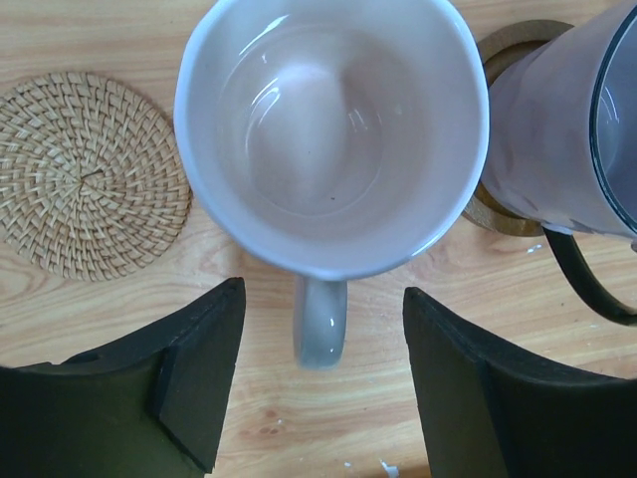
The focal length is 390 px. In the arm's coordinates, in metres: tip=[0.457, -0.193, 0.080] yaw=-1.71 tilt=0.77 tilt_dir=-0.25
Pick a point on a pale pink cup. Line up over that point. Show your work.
Pale pink cup: pixel (328, 129)
Spot straight below the gripper: (322, 290)
Error right in the image: about 0.006 m
Error up in the image: about 0.070 m
Image right, in the arm's axes = (cos(yaw), sin(yaw)) = (cos(-1.71), sin(-1.71)) = (-0.139, -0.990)
Image up, in the arm's axes = (-sin(yaw), cos(yaw)) = (0.990, -0.139)
Move = error right * image right + error up * image up = 0.006 * (-0.139, -0.990) + 0.070 * (0.990, -0.139) = (0.068, -0.016) m
Goal = tip + move = (0.457, -0.193) + (0.068, -0.016) = (0.525, -0.209) m
Distance to move = sqrt(0.068^2 + (-0.016)^2) = 0.070 m
Lined up already (within 0.02 m)? 0.070 >= 0.02, so no
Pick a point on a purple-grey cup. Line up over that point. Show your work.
Purple-grey cup: pixel (567, 119)
Spot straight below the gripper: (322, 290)
Error right in the image: about 0.076 m
Error up in the image: about 0.062 m
Image right, in the arm's axes = (cos(yaw), sin(yaw)) = (cos(-1.71), sin(-1.71)) = (-0.139, -0.990)
Image up, in the arm's axes = (-sin(yaw), cos(yaw)) = (0.990, -0.139)
Move = error right * image right + error up * image up = 0.076 * (-0.139, -0.990) + 0.062 * (0.990, -0.139) = (0.051, -0.084) m
Goal = tip + move = (0.457, -0.193) + (0.051, -0.084) = (0.508, -0.277) m
Distance to move = sqrt(0.051^2 + (-0.084)^2) = 0.098 m
Lined up already (within 0.02 m)? 0.098 >= 0.02, so no
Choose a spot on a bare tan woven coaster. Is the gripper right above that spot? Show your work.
Bare tan woven coaster: pixel (85, 189)
Spot straight below the gripper: (322, 290)
Error right in the image: about -0.111 m
Error up in the image: about 0.038 m
Image right, in the arm's axes = (cos(yaw), sin(yaw)) = (cos(-1.71), sin(-1.71)) = (-0.139, -0.990)
Image up, in the arm's axes = (-sin(yaw), cos(yaw)) = (0.990, -0.139)
Move = error right * image right + error up * image up = -0.111 * (-0.139, -0.990) + 0.038 * (0.990, -0.139) = (0.053, 0.105) m
Goal = tip + move = (0.457, -0.193) + (0.053, 0.105) = (0.510, -0.088) m
Distance to move = sqrt(0.053^2 + 0.105^2) = 0.118 m
Lined up (within 0.02 m)? 0.118 >= 0.02, so no
